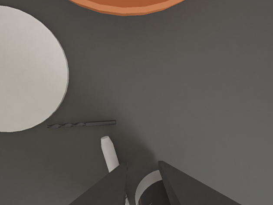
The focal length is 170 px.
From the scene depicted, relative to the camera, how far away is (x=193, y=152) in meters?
0.150

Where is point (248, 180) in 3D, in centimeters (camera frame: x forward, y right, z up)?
(16.0, 10.5, -7.3)

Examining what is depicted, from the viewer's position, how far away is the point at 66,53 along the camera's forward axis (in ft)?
0.425

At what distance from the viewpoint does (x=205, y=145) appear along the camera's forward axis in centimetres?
15.1

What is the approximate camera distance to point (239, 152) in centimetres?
15.5

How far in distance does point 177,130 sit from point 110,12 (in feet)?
0.336

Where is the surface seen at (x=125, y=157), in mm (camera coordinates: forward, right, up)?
(144, -9, -47)

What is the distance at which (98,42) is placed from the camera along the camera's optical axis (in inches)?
5.16

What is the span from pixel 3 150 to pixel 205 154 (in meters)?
0.167

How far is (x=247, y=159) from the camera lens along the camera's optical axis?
15.7 cm

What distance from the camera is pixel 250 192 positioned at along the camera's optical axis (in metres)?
0.161

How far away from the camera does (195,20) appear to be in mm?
137

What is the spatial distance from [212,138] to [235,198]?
0.215 ft

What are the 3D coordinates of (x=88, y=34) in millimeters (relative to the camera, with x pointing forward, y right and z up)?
(130, -36, 52)

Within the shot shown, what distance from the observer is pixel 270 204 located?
165mm
